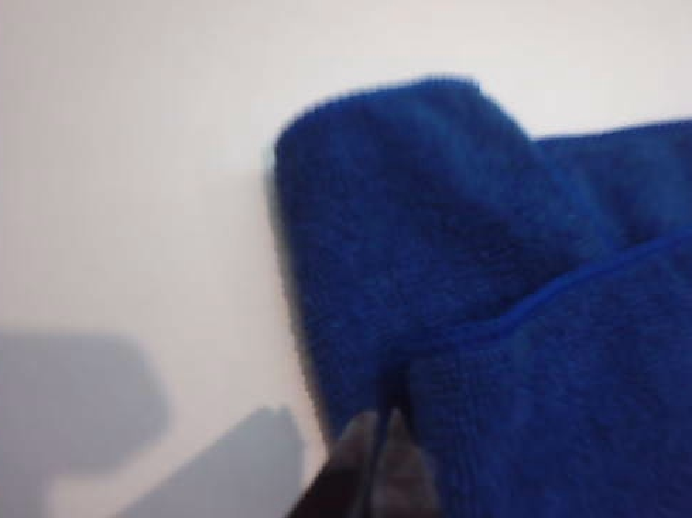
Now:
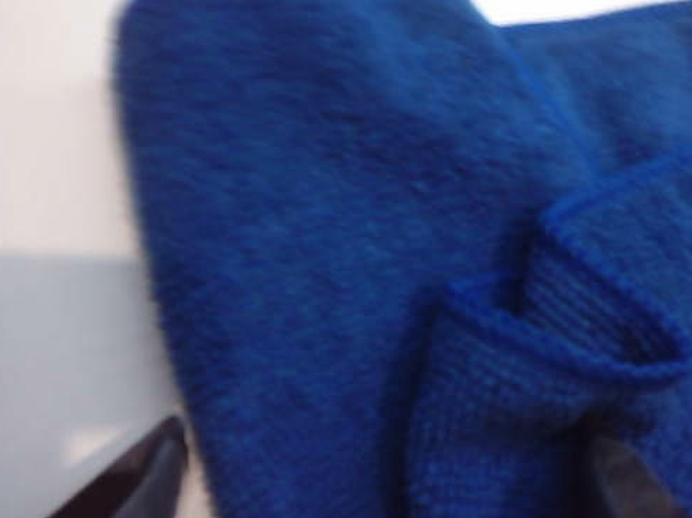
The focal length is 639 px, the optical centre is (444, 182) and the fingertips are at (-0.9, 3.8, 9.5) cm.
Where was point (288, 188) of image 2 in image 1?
[395, 254]
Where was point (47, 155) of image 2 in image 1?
[231, 228]
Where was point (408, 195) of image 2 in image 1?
[476, 261]
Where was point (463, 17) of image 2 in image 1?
[511, 136]
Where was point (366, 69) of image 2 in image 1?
[447, 172]
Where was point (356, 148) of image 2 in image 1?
[440, 227]
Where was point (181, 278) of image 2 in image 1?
[325, 315]
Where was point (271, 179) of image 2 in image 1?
[384, 247]
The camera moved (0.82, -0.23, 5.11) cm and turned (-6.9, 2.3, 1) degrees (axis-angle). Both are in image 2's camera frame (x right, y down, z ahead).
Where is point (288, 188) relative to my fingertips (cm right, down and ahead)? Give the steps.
Same point in image 1: (395, 254)
Lens distortion: small
Corrected for the turn = (395, 254) rotated by (6.9, -2.3, -1) degrees = (370, 178)
Shift in x = 370 - 288 = 82 px
Pixels from centre = 370 - 444 = -74 px
Depth = (focal length · move right - pixels from centre · move ahead) / shift = (639 · 0.82 - (-74) · 5.11) / 82 = (523.98 - (-378.14)) / 82 = 902.12 / 82 = 11.0 cm
Right of the camera = (x - centre x) · depth / focal length = (288 - 444) · 11.0 / 639 = -2.7 cm
Down from the camera = (y - centre y) · depth / focal length = (188 - 182) · 11.0 / 639 = 0.1 cm
From the fingertips = (right, down, depth) - fingertips = (-2.7, 0.1, 11.0) - (-0.9, 3.8, 9.5) = (-1.8, -3.7, 1.5) cm
Would closing now pinch that exact spot? no
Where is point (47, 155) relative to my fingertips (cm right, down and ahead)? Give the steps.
Same point in image 1: (231, 228)
Lens distortion: small
Corrected for the turn = (231, 228) rotated by (6.9, -2.3, -1) degrees = (203, 155)
Shift in x = 203 - 47 = 156 px
Pixels from centre = 203 - 444 = -241 px
Depth = (focal length · move right - pixels from centre · move ahead) / shift = (639 · 0.82 - (-241) · 5.11) / 156 = (523.98 - (-1231.51)) / 156 = 1755.49 / 156 = 11.3 cm
Right of the camera = (x - centre x) · depth / focal length = (47 - 444) · 11.3 / 639 = -7.0 cm
Down from the camera = (y - centre y) · depth / focal length = (155 - 182) · 11.3 / 639 = -0.5 cm
From the fingertips = (right, down, depth) - fingertips = (-7.0, -0.5, 11.3) - (-0.9, 3.8, 9.5) = (-6.1, -4.3, 1.8) cm
Would closing now pinch that exact spot? no
